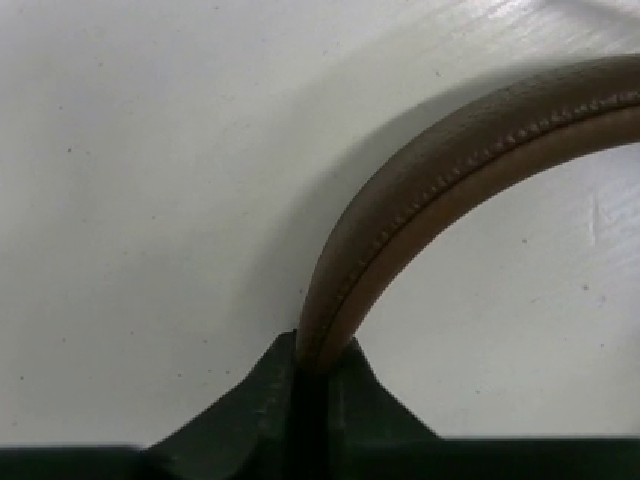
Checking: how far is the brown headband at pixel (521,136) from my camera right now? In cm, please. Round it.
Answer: 10 cm
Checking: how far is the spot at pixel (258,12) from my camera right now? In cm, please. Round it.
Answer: 12 cm
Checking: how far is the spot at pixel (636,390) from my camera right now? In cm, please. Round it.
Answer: 15 cm
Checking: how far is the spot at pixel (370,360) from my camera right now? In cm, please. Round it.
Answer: 15 cm
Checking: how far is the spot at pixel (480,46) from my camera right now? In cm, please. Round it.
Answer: 12 cm
